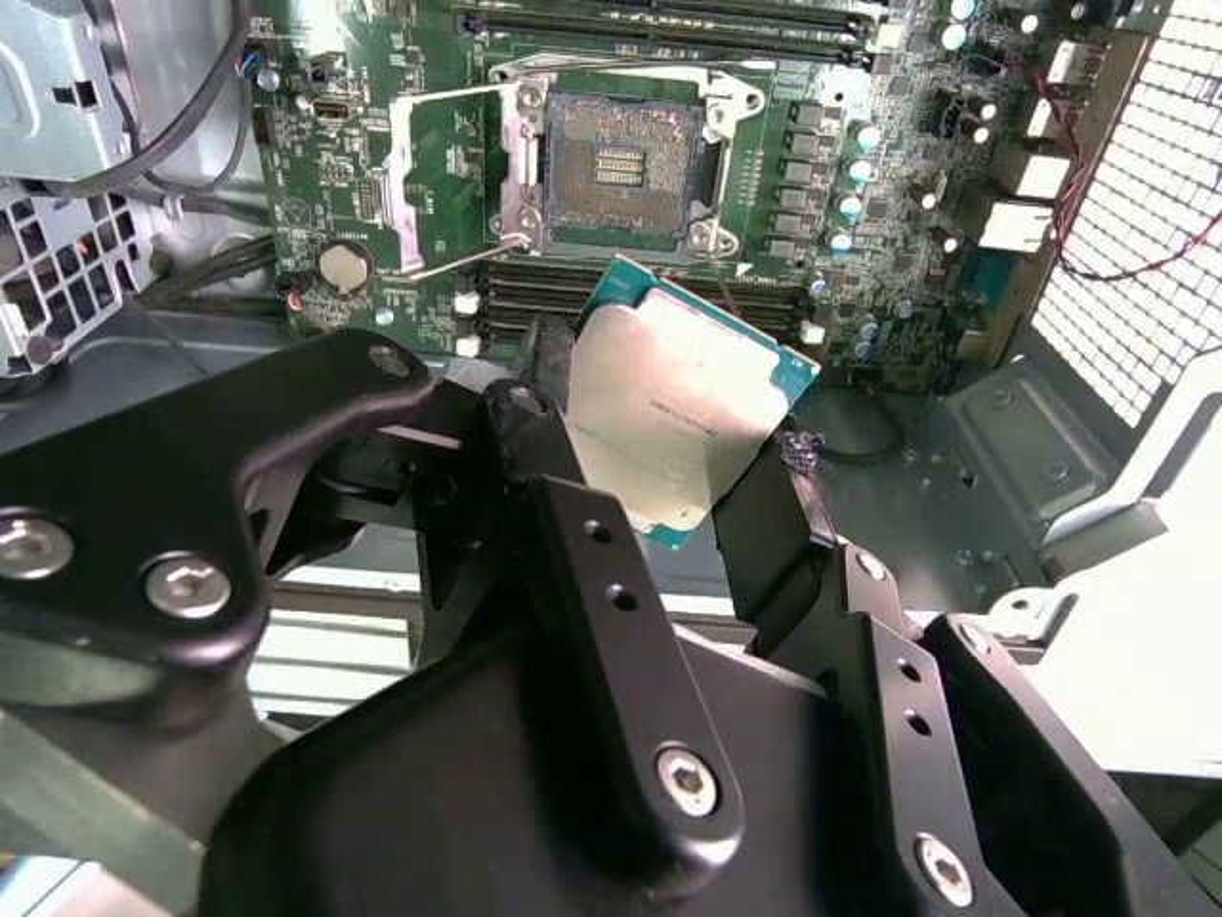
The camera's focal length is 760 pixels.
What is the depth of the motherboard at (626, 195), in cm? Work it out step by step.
Actual size ≈ 30.3 cm
Opposite edges: (270, 195), (1054, 195)
Size in pixels = 1054 − 270 = 784 px
Distance from the camera = focal length × actual size ÷ size in pixels = 760 × 30.3 ÷ 784 = 29.4 cm
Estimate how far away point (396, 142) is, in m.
0.241
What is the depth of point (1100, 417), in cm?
24.6
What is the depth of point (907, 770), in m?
0.076
